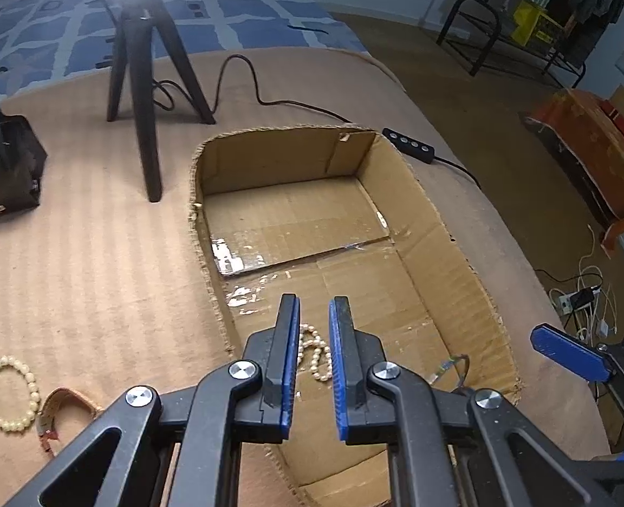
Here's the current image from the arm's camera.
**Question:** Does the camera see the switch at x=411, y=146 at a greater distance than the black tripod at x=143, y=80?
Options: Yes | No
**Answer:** Yes

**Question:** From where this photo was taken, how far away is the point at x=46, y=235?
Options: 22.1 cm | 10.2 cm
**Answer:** 22.1 cm

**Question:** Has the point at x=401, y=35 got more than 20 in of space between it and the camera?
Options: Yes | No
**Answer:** Yes

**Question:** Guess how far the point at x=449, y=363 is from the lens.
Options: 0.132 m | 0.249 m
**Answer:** 0.249 m

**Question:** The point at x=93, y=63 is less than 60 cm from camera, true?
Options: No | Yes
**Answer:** Yes

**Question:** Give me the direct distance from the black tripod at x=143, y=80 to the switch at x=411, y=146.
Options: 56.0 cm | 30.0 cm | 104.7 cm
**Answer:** 30.0 cm

